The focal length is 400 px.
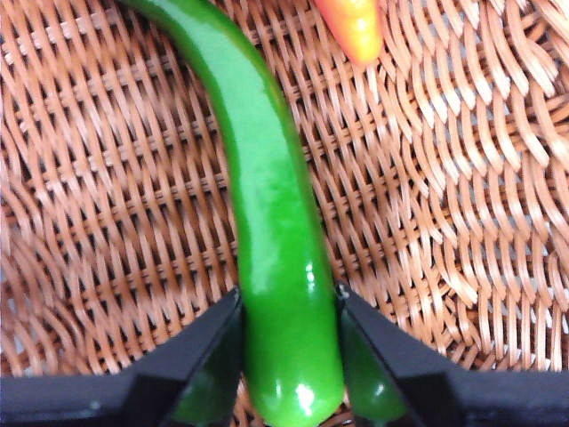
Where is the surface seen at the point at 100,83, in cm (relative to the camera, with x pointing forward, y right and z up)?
(14.4, -6.8, 4.7)

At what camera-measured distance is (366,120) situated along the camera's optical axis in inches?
5.86

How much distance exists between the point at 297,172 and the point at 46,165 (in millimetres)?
90

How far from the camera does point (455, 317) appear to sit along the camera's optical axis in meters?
0.152

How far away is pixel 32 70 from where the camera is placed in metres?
0.142

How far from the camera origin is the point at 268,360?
111mm

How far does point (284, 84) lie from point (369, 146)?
1.51 inches

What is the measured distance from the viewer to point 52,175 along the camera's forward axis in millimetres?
143

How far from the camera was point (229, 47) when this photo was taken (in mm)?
124

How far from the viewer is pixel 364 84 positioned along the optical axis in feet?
0.491

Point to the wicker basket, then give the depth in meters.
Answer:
(445,178), 0.142 meters

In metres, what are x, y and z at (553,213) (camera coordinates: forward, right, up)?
(0.116, 0.075, 0.000)

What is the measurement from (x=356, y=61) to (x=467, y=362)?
0.116m

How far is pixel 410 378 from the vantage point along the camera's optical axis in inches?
2.93

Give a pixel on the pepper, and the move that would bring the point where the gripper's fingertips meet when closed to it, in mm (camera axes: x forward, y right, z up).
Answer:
(268,222), offset (-7, -8, 27)

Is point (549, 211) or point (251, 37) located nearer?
point (549, 211)

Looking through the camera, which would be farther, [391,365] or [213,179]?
[213,179]

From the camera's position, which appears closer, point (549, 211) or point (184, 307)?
point (549, 211)

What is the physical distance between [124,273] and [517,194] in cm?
13.4
